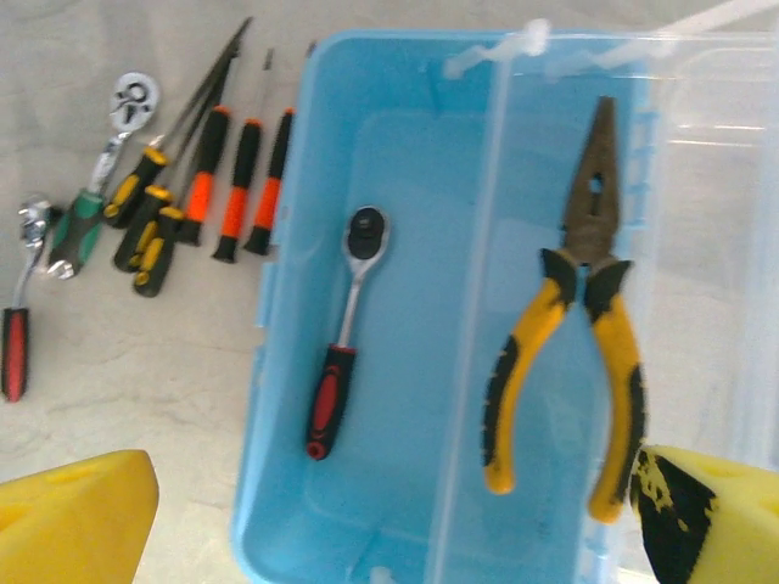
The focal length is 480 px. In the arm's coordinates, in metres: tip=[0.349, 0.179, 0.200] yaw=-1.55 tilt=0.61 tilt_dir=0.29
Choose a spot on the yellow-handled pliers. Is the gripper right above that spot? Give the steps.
Yellow-handled pliers: at (593, 243)
Spot straight below the gripper: (451, 395)
Offset right in the picture ≈ 0.063 m
Offset up in the picture ≈ 0.065 m
Picture right, in the arm's axes = (cos(yaw), sin(yaw)) = (cos(-1.55), sin(-1.55)) = (0.021, -1.000)
Picture up, in the arm's axes = (-sin(yaw), cos(yaw)) = (1.000, 0.021)
Move = offset right · picture right + offset up · picture up = 0.063 · (0.021, -1.000) + 0.065 · (1.000, 0.021) = (0.066, -0.062) m
Goal = tip + move = (0.349, 0.179) + (0.066, -0.062) = (0.415, 0.117) m
Distance to move = √(0.066² + (-0.062)²) = 0.091 m
Lined up (within 0.02 m)? 0.091 ≥ 0.02, so no
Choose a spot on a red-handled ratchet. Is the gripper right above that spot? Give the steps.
Red-handled ratchet: at (329, 399)
Spot straight below the gripper: (451, 395)
Offset right in the picture ≈ -0.069 m
Offset up in the picture ≈ -0.002 m
Picture right, in the arm's axes = (cos(yaw), sin(yaw)) = (cos(-1.55), sin(-1.55)) = (0.021, -1.000)
Picture up, in the arm's axes = (-sin(yaw), cos(yaw)) = (1.000, 0.021)
Move = offset right · picture right + offset up · picture up = -0.069 · (0.021, -1.000) + (-0.002) · (1.000, 0.021) = (-0.003, 0.069) m
Goal = tip + move = (0.349, 0.179) + (-0.003, 0.069) = (0.346, 0.248) m
Distance to move = √((-0.003)² + 0.069²) = 0.069 m
Lined up (within 0.02 m)? 0.069 ≥ 0.02, so no
